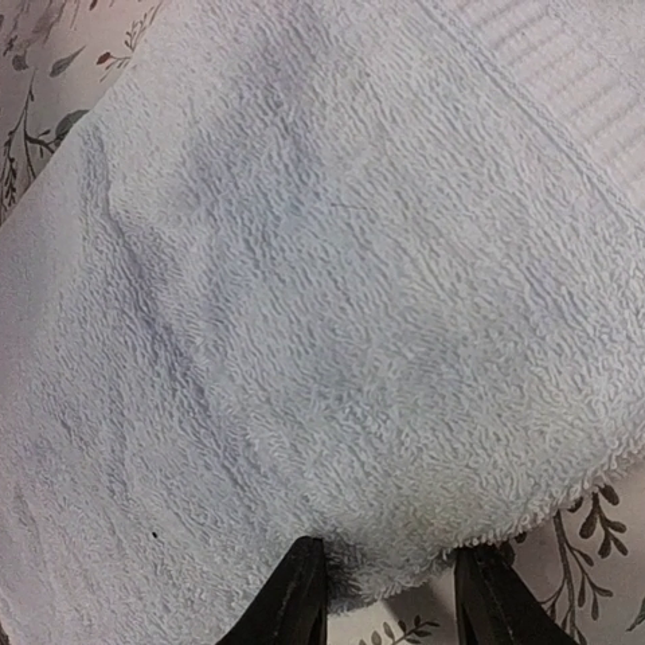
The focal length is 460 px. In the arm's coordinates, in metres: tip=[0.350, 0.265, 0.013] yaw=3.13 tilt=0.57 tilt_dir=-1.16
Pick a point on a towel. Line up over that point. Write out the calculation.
Towel: pixel (370, 276)
Going straight down, the gripper lands at: (391, 554)
Error right in the image ≈ -0.001 m
Error up in the image ≈ 0.060 m
Image right, in the arm's axes = (cos(yaw), sin(yaw)) = (cos(3.13), sin(3.13)) = (-1.000, 0.012)
Image up, in the arm's axes = (-sin(yaw), cos(yaw)) = (-0.012, -1.000)
Move = error right × image right + error up × image up = -0.001 × (-1.000, 0.012) + 0.060 × (-0.012, -1.000) = (0.000, -0.060) m
Target = tip + move = (0.350, 0.265) + (0.000, -0.060) = (0.350, 0.205) m
Distance to move = √(0.000² + (-0.060)²) = 0.060 m
Already lined up (within 0.02 m)? 0.060 ≥ 0.02, so no
